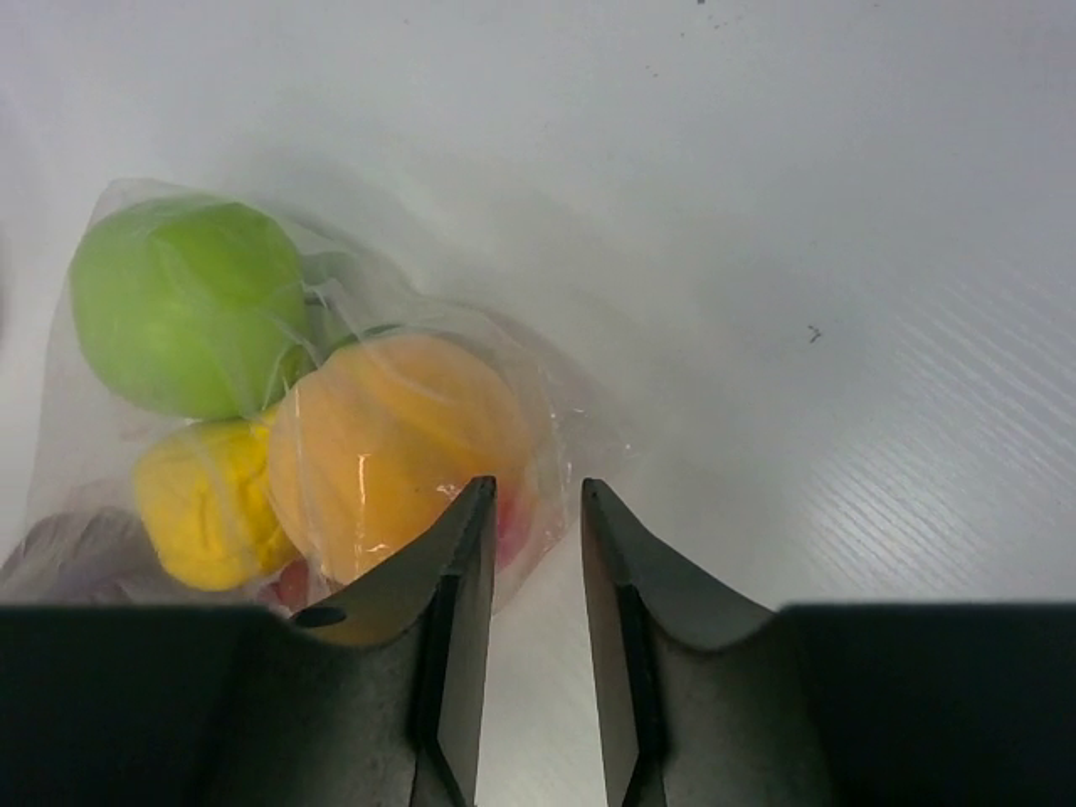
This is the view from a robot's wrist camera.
- The green apple: how wide?
- Around 71mm.
